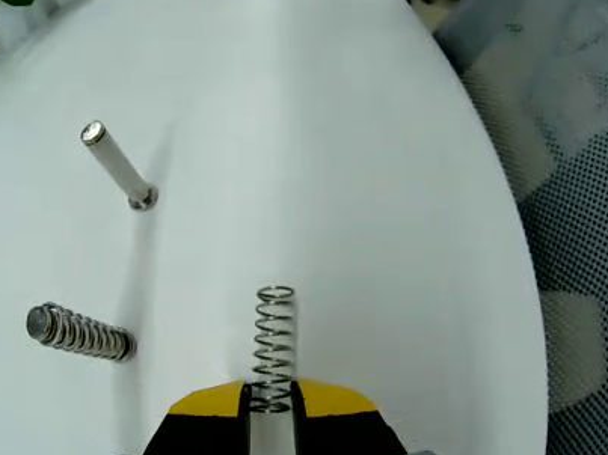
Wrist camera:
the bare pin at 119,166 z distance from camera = 13.6 cm
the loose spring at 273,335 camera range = 13.2 cm
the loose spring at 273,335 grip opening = 1.7 cm
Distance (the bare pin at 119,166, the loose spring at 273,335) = 10.4 cm
